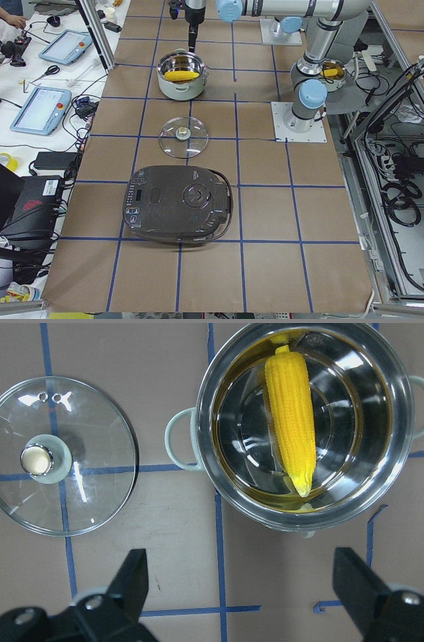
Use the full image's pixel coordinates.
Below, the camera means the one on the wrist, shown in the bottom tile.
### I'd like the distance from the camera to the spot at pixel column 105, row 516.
~47.9 centimeters.

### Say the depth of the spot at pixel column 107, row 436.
~46.3 centimeters.

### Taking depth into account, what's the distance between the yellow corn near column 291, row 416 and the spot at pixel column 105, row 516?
~31.3 centimeters.

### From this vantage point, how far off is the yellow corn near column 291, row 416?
~37.2 centimeters.

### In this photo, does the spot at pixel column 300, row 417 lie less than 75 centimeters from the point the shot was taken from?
Yes.

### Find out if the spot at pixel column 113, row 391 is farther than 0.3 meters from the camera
Yes.

